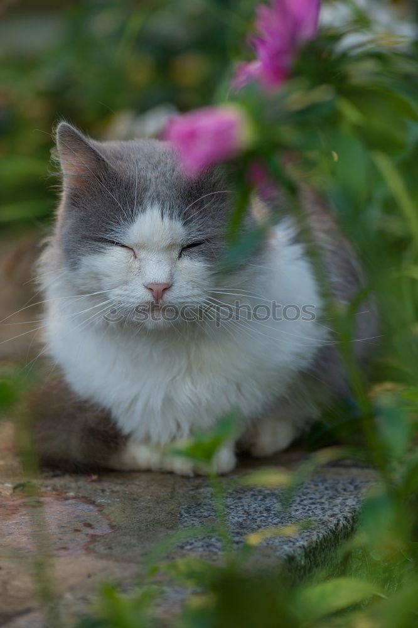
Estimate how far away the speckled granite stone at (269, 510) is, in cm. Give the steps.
Edge pixels: (179, 513), (371, 485)
Physical size ~ 12.1 cm
Size in pixels = sqrt((371 - 179)**2 + (513 - 485)**2) = 194 px
Focal length ~ 4400 px
Depth = focal length * physical size / size in pixels = 4400 * 12.1 / 194 = 274.4 cm
